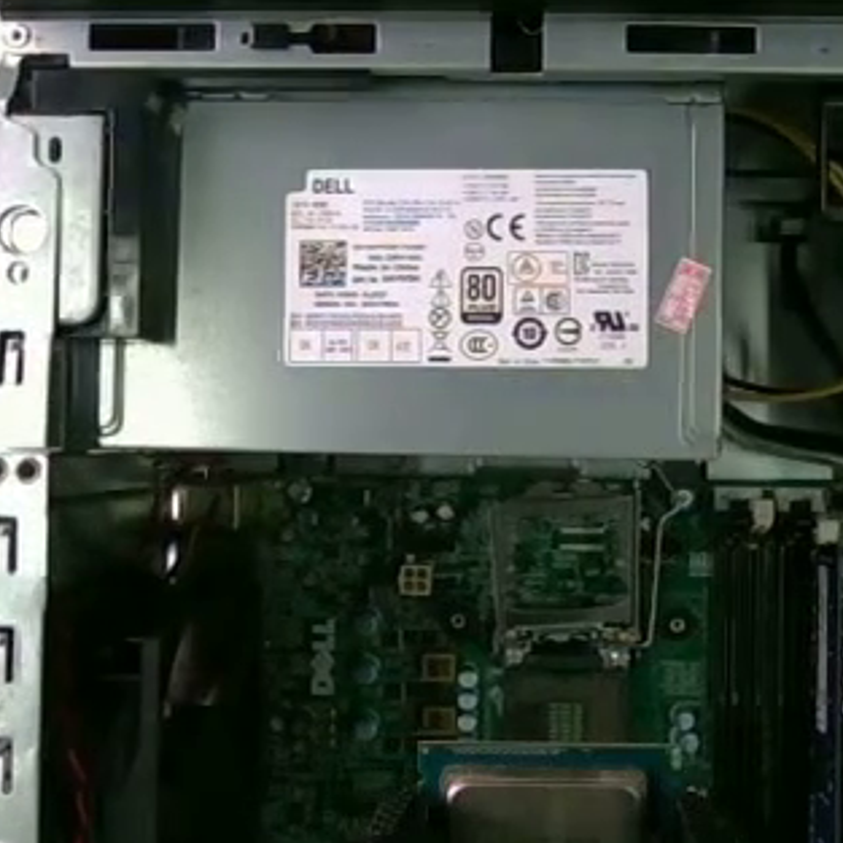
Find the true width of the white label near (418,267). Answer: 4 cm or so.
Could you tell me how long the white label near (418,267) is in the real world? Answer: I'd say 8 cm.
Can you see whether the white label near (418,267) or the circuit board near (478,607) is farther from the camera? Answer: The circuit board lies farther out.
Kindly provide the distance between the white label near (418,267) and the circuit board near (478,607). Answer: ~17 cm
